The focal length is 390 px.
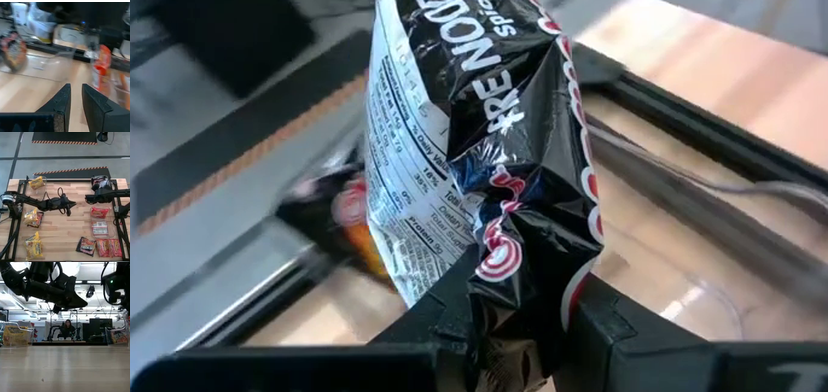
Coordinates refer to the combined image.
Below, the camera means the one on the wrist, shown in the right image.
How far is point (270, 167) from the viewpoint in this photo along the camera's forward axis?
173.5cm

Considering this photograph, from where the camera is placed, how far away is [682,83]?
311mm

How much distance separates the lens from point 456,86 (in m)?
0.094

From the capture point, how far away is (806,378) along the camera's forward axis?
0.114 ft

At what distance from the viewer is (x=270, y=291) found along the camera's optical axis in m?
0.318

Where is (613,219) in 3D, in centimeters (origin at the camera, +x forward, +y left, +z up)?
(28.0, -9.7, -1.7)

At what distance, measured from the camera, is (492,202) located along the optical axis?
89 millimetres

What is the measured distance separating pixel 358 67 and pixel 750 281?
2017mm

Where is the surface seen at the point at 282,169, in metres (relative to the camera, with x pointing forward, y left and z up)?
(1.707, 0.853, 0.115)

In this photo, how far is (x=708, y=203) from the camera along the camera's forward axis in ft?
0.829

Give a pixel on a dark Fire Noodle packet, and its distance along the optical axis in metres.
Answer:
(478, 141), 0.093 metres

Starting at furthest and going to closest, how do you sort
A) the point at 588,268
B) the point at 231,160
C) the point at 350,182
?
the point at 231,160
the point at 350,182
the point at 588,268

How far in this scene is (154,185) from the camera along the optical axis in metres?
1.926

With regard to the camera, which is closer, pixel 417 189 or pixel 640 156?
pixel 417 189

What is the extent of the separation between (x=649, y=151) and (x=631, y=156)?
1.5 centimetres

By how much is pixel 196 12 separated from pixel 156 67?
0.898 metres

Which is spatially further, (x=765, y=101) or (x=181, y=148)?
(x=181, y=148)

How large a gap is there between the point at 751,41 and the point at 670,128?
4.54 inches
